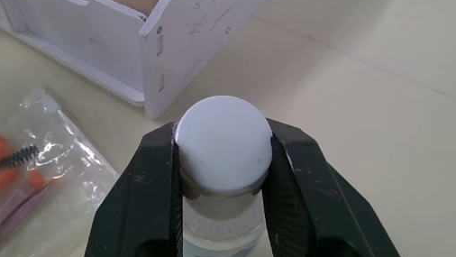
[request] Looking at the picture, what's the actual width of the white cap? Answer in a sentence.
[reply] It measures about 21 mm.
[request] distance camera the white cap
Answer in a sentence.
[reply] It's roughly 82 mm from the lens.
